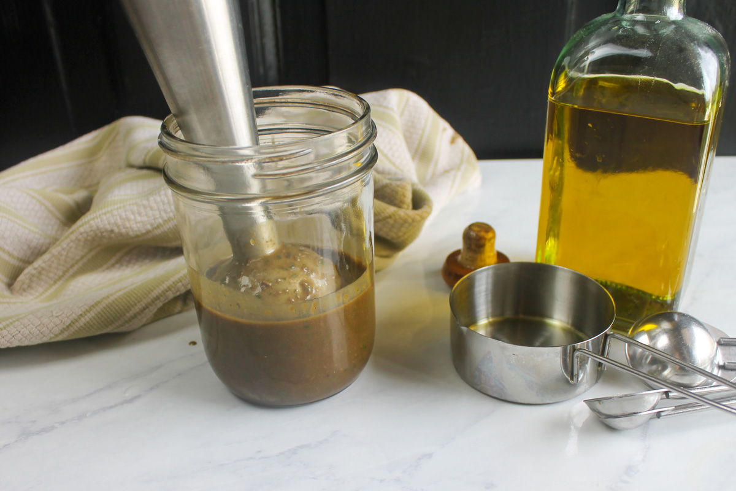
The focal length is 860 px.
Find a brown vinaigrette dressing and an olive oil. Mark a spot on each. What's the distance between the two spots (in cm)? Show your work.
Brown vinaigrette dressing: at (287, 336), depth ≈ 34.7 cm
Olive oil: at (625, 188), depth ≈ 39.7 cm
Gap across the image ≈ 16.4 cm
Depth gap = 39.7 - 34.7 = 5.0 cm
Total distance = √(gap across the image² + depth gap²) = √(16.4² + 5.0²) = 17.1 cm
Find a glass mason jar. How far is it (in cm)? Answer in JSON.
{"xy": [283, 243], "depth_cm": 36.5}
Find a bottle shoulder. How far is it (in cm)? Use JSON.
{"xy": [644, 62], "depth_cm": 37.4}
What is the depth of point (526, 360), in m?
0.35
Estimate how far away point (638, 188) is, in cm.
39.3
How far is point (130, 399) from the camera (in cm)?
38.7
